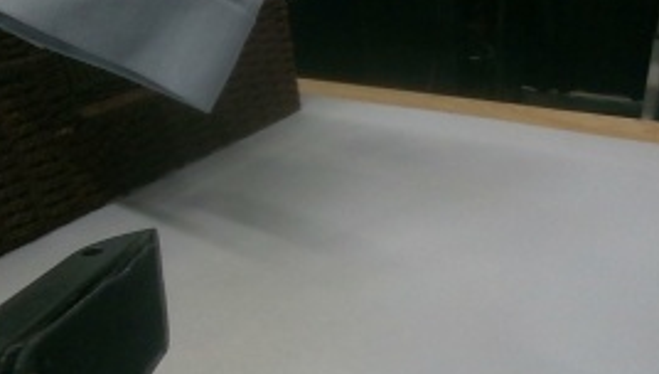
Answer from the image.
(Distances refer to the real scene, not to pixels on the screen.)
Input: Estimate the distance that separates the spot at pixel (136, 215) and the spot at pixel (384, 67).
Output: Approx. 1.44 meters.
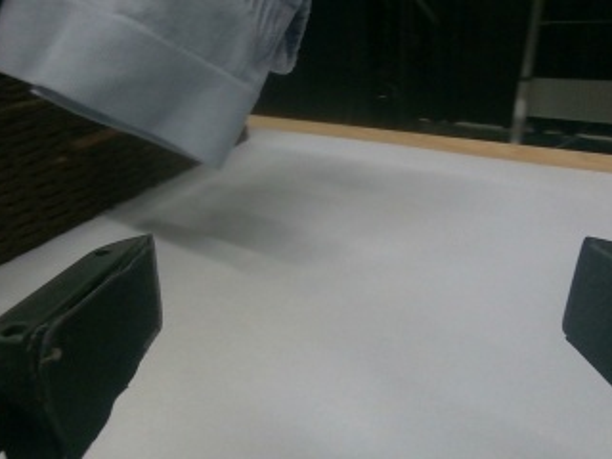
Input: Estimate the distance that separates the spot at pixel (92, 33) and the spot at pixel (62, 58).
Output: Approx. 0.02 meters.
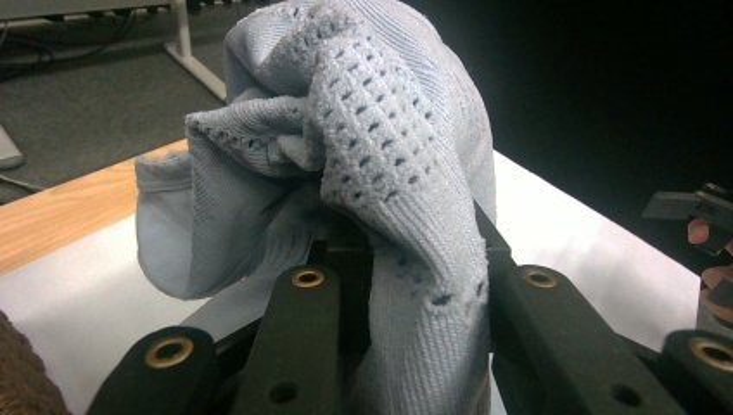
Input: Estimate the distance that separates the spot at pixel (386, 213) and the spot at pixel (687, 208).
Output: Approx. 0.38 meters.
